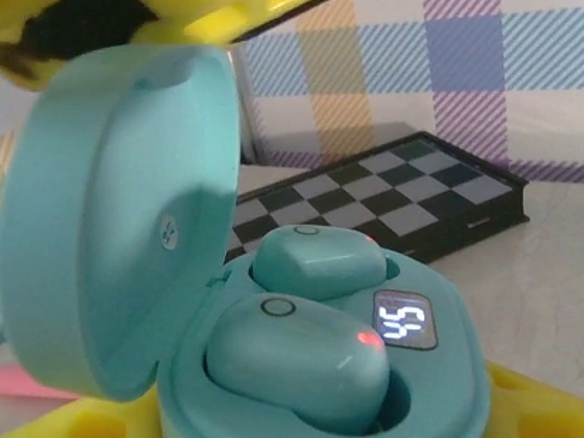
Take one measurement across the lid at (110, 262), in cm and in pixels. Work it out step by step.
Actual span ≈ 3.4 cm
Edges: (94, 395), (138, 46)
Span in the image = √((138 - 94)² + (395 - 46)²) = 352 px
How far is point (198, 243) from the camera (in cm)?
8.7
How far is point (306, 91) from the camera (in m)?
0.772
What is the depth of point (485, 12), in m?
0.613
